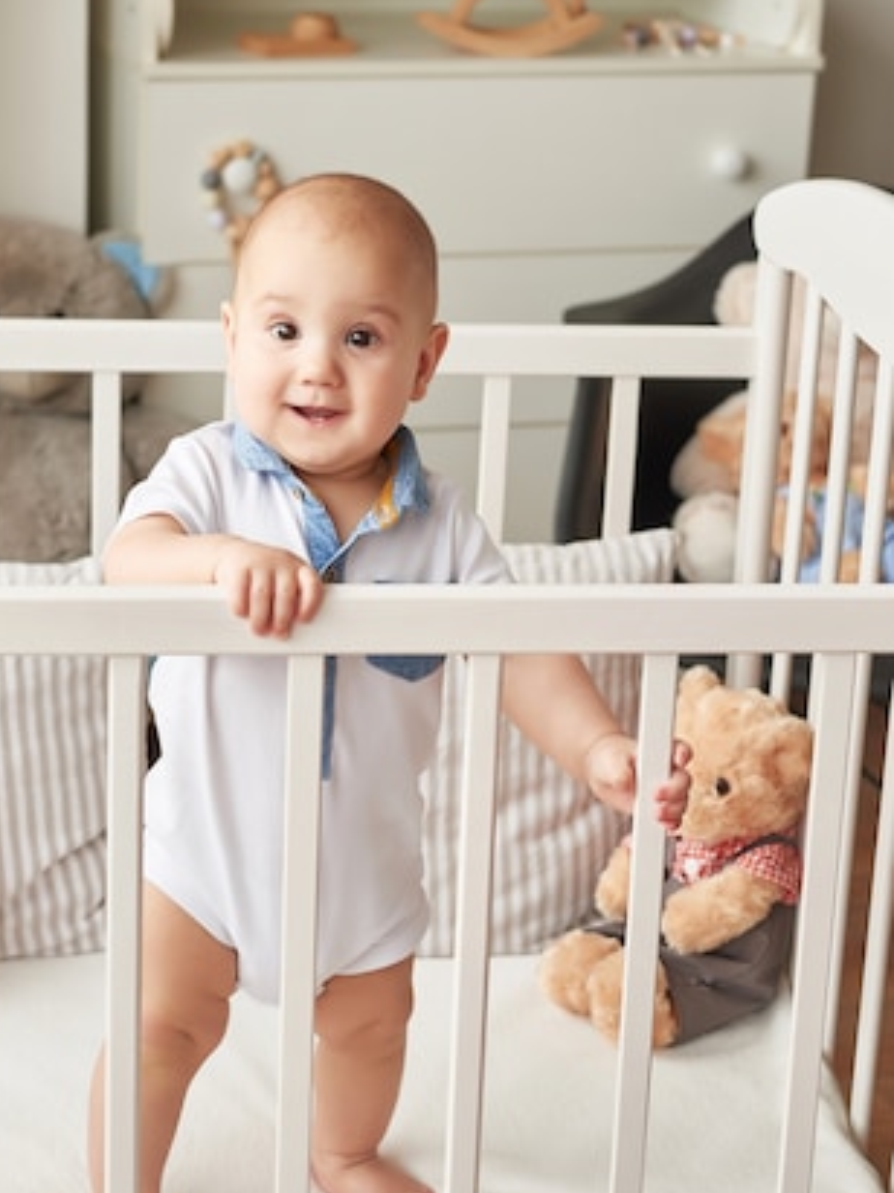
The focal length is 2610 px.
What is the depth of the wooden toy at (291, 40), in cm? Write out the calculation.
Endpoints: (238, 44), (353, 41)
True size ~ 13.7 cm
Size in the image = sqrt((353 - 238)**2 + (44 - 41)**2) = 115 px
Distance = focal length * true size / size in the image = 2610 * 13.7 / 115 = 310.9 cm
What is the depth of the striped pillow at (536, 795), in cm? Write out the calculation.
Endpoints: (574, 543), (496, 957)
True size ~ 31.1 cm
Size in the image = sqrt((574 - 496)**2 + (957 - 543)**2) = 421 px
Distance = focal length * true size / size in the image = 2610 * 31.1 / 421 = 192.8 cm
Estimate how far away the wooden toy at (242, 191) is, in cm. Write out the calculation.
Endpoints: (267, 150), (215, 223)
True size ~ 10.3 cm
Size in the image = sqrt((267 - 215)**2 + (223 - 150)**2) = 90 px
Distance = focal length * true size / size in the image = 2610 * 10.3 / 90 = 298.7 cm
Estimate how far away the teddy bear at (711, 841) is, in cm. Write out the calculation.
Endpoints: (776, 700), (608, 1040)
True size ~ 26.2 cm
Size in the image = sqrt((776 - 608)**2 + (1040 - 700)**2) = 379 px
Distance = focal length * true size / size in the image = 2610 * 26.2 / 379 = 180.4 cm
